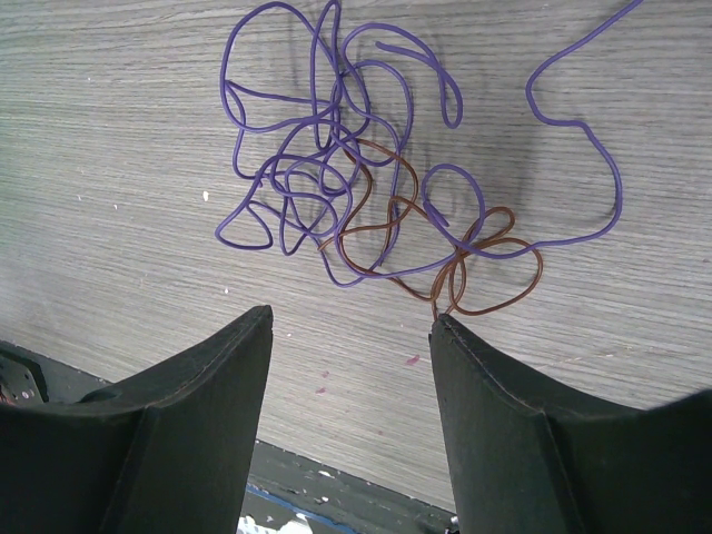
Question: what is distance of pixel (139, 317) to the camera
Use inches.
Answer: 12.8

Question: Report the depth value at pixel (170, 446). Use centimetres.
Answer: 7.0

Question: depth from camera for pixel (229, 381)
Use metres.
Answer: 0.101

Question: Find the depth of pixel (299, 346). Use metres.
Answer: 0.270

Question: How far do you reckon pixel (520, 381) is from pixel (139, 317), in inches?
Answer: 12.2

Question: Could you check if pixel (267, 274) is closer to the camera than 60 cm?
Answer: Yes.

